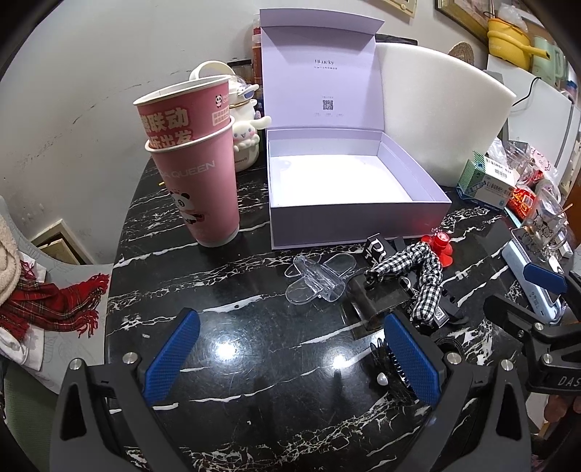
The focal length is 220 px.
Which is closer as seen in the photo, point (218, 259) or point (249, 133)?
point (218, 259)

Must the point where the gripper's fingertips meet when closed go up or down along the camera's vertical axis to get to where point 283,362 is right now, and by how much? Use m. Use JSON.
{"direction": "down", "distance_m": 0.063}

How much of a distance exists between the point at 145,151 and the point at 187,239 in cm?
41.5

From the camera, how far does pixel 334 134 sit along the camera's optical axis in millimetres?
362

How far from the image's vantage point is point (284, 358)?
171 mm

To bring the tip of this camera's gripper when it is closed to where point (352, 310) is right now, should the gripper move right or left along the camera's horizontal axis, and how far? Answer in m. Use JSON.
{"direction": "right", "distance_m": 0.060}

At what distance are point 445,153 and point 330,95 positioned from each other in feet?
0.765

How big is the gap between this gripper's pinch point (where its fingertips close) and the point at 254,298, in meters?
0.087

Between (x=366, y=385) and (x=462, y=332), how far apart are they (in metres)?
0.123

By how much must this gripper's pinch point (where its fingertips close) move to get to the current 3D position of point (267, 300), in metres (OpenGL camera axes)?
(-0.020, -0.017, -0.078)

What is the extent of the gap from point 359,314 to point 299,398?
8.8 cm

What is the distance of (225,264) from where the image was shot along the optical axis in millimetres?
236

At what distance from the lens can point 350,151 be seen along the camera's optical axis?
1.283ft

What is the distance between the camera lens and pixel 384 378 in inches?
5.68

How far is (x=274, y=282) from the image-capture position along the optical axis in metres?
0.221

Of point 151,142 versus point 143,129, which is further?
point 143,129

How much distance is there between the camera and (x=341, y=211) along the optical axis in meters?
0.217

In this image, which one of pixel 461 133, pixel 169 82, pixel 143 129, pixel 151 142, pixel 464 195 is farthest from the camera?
pixel 143 129

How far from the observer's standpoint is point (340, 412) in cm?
13.8

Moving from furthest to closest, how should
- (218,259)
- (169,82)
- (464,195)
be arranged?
(169,82), (464,195), (218,259)

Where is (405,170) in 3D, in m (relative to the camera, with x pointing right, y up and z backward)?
(0.188, 0.122, -0.311)

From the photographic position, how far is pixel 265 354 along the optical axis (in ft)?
0.568

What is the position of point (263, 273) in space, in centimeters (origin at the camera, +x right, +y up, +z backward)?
(-2.7, -2.8, -22.8)

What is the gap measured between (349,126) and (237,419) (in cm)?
44.5

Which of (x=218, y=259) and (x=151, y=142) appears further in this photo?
(x=218, y=259)

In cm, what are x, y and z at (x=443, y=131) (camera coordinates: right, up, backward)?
(26.5, 19.6, -27.9)

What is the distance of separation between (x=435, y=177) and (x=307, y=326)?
0.359 meters
